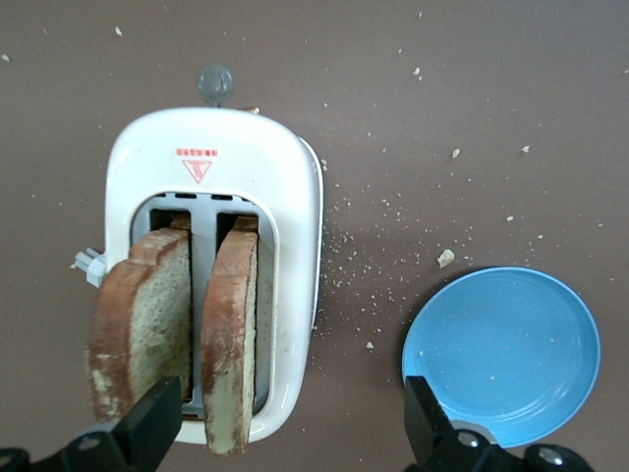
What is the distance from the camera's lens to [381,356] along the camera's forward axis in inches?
16.17

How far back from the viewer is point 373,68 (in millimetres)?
360

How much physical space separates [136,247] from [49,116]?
278 millimetres

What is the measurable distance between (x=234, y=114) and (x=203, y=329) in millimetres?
129

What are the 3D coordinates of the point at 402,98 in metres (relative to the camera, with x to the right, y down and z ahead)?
(0.081, -0.136, 0.365)

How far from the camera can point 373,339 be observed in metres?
0.408

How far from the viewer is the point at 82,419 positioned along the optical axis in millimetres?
433

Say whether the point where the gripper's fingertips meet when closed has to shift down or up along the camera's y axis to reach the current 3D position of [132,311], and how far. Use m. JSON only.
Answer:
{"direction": "up", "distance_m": 0.031}

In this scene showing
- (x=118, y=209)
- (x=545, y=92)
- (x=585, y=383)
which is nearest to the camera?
(x=118, y=209)

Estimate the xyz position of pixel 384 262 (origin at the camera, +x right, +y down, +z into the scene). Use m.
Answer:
(0.069, 0.022, 0.393)

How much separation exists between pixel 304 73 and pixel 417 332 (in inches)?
11.12

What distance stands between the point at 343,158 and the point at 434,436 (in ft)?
0.979

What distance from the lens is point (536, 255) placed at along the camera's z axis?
388 millimetres

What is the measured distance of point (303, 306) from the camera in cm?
24.5

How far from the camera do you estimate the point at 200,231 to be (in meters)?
0.232

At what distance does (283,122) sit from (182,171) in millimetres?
174

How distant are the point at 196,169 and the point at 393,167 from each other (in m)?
0.215

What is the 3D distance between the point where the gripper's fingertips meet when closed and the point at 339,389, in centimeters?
27.7

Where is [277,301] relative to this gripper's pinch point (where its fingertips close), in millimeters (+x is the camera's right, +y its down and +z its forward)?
(-14, -25, 69)

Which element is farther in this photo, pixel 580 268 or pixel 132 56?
pixel 580 268

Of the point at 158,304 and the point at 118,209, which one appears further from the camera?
the point at 118,209

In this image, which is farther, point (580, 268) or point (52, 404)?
point (52, 404)

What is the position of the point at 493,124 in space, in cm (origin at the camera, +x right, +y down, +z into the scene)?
(17.0, -11.2, 36.6)

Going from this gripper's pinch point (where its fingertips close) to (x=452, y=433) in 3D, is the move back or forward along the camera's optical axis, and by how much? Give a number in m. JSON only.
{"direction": "back", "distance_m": 0.056}

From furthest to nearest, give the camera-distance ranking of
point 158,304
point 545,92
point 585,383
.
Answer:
point 585,383
point 545,92
point 158,304

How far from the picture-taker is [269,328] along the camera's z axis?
24.1 centimetres

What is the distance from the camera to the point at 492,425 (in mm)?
409
